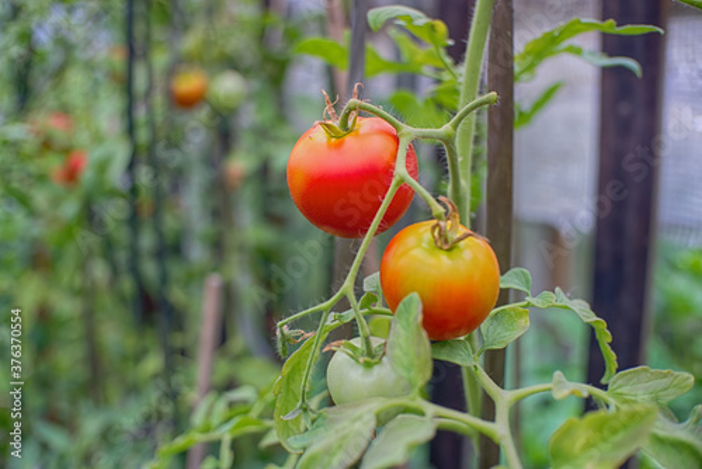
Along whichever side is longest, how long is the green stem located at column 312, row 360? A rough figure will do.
Around 49 mm.

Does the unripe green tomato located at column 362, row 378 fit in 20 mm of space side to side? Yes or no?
No.

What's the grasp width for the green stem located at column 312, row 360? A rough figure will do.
Around 3 mm.

